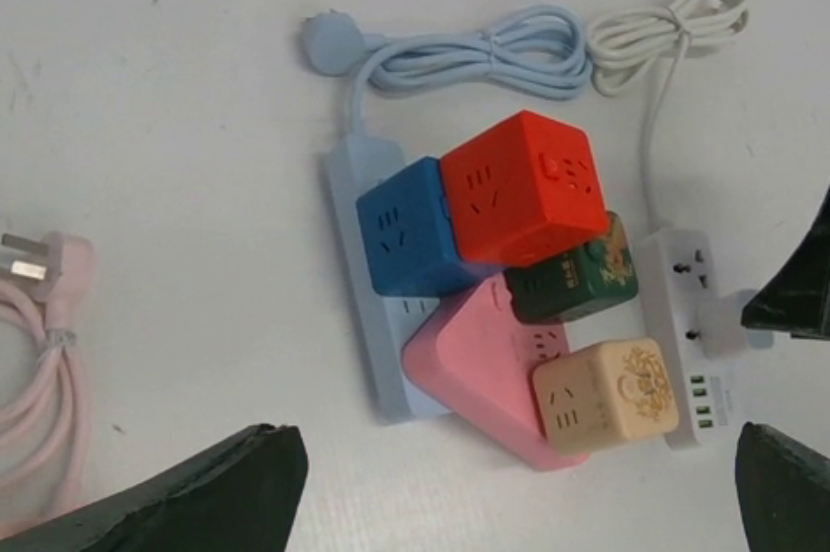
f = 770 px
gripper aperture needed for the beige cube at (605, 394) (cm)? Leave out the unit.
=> 7.6
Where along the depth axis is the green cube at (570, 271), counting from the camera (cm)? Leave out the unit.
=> 43.4
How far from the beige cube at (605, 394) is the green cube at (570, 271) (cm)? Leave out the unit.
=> 7.3
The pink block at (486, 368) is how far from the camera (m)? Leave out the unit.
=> 0.436
